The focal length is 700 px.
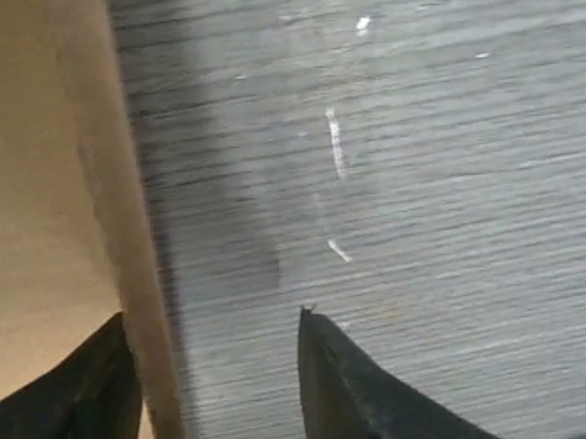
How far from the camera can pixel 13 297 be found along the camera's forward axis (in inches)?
5.77

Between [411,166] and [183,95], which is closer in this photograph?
[183,95]

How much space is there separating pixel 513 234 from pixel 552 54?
1.72 inches

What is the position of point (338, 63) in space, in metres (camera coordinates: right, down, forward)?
(0.009, -0.030, 0.140)

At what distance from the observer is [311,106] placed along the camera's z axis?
14.3 cm

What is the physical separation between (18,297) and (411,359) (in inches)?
3.95

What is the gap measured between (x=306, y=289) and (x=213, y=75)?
0.06 meters

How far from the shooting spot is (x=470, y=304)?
0.18 metres

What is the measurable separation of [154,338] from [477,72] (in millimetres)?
84

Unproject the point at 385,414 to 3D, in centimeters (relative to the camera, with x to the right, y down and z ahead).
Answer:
(1.2, 2.5, 9.0)

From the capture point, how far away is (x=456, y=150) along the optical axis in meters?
0.16

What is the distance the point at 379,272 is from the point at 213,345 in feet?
0.14

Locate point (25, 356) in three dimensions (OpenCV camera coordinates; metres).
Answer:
(-0.061, 0.031, 0.155)

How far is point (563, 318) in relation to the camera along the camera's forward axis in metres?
0.19

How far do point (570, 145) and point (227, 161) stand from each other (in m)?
0.08

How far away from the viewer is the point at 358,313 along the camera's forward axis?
6.82 inches

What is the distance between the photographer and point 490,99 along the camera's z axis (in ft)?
0.50

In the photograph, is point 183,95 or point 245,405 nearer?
point 183,95

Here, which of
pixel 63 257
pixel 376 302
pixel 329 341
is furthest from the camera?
pixel 376 302

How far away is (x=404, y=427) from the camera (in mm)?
85

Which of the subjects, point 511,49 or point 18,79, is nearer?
point 18,79

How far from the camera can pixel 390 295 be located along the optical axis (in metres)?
0.17

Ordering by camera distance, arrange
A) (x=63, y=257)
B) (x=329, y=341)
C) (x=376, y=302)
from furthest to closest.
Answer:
(x=376, y=302) → (x=63, y=257) → (x=329, y=341)
